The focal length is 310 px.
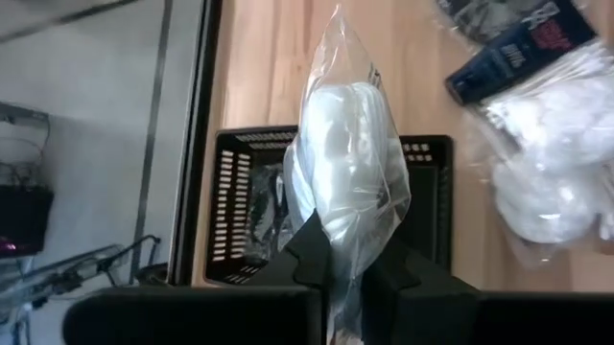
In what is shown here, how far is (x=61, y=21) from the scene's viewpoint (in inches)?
100.53

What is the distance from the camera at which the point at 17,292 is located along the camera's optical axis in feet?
4.206

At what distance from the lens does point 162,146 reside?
5.814 ft

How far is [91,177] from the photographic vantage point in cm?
206.9

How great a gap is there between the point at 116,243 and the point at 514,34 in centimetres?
216.9

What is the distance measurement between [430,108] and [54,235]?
277.5cm

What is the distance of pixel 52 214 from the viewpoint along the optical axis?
7.365 feet

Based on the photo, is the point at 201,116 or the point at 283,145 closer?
the point at 283,145

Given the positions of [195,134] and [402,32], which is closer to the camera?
[402,32]

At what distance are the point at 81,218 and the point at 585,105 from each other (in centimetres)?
255.9

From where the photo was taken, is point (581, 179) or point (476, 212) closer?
point (581, 179)

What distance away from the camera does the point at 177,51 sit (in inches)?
72.74

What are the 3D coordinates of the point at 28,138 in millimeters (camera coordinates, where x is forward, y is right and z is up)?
(2315, -2115, 280)

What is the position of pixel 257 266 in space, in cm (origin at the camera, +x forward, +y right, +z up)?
(32.0, -5.3, -9.4)

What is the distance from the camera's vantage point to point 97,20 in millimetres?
2305

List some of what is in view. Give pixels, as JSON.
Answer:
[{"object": "black mesh tray", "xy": [231, 193]}, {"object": "clear crinkly packet", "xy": [347, 144]}]

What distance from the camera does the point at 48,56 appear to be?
8.471ft

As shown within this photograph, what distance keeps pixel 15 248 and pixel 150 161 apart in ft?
4.110
